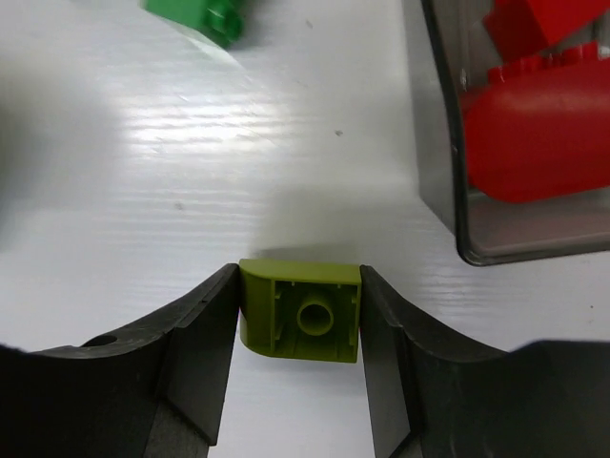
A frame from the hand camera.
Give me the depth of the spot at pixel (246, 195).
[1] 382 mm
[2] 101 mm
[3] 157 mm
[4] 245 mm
[3] 157 mm
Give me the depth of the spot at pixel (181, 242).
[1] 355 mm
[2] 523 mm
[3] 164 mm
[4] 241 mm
[3] 164 mm
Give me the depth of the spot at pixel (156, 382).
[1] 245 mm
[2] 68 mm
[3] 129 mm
[2] 68 mm
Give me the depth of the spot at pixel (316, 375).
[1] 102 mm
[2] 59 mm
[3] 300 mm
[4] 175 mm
[4] 175 mm
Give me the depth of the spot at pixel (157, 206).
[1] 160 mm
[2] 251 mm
[1] 160 mm
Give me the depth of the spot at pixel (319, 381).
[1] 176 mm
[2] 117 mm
[1] 176 mm
